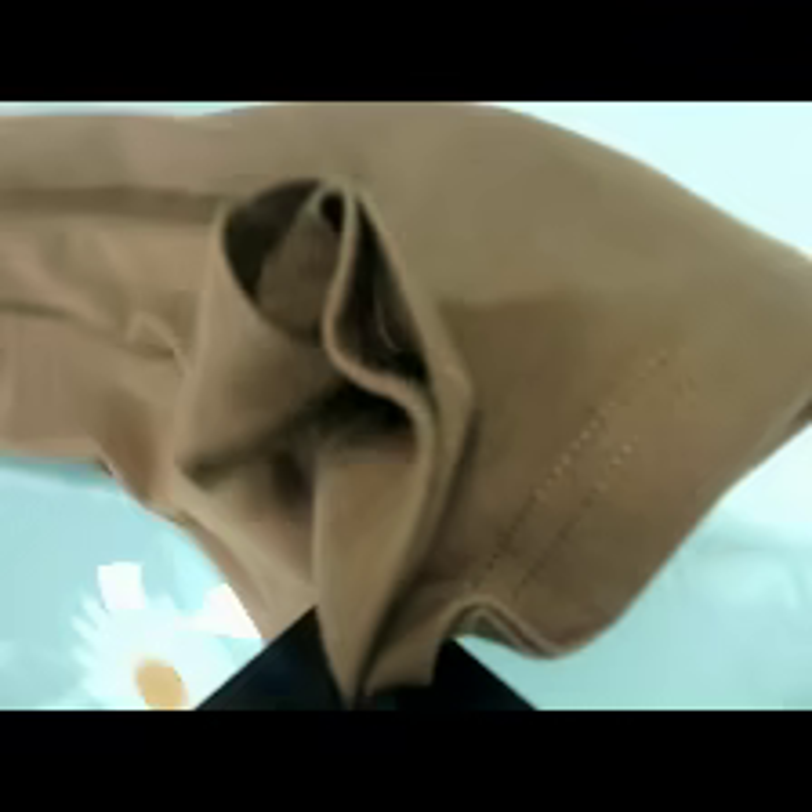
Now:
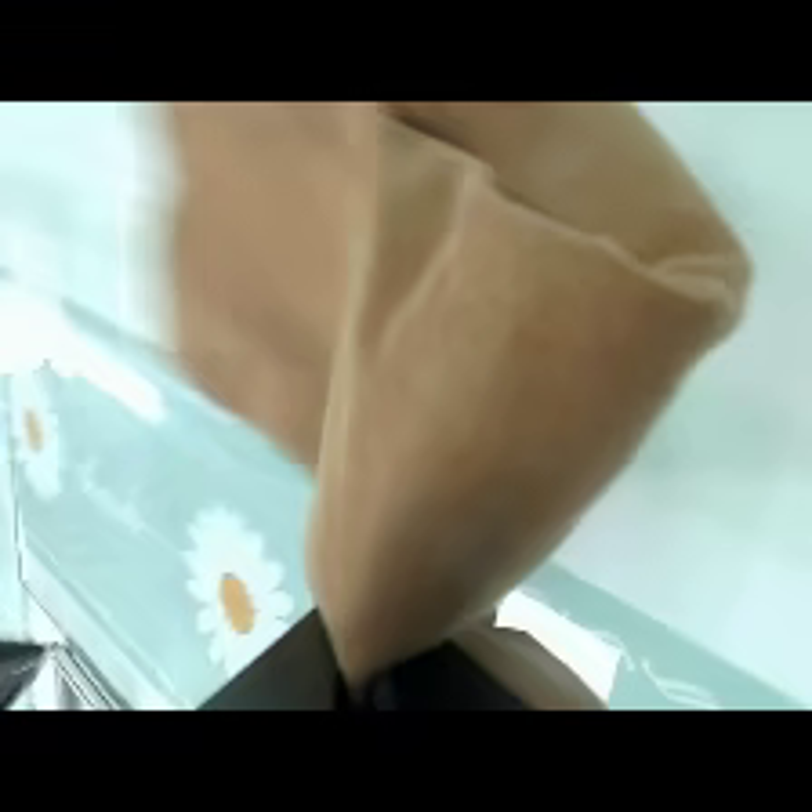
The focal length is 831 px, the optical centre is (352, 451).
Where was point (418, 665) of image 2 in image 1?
on the gripper
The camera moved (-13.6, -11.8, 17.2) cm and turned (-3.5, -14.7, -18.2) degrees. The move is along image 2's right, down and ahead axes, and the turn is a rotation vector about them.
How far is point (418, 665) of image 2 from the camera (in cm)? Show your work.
Same point in image 1: it moves with the camera, so can't triangulate
Estimated depth ≈ 14.8 cm
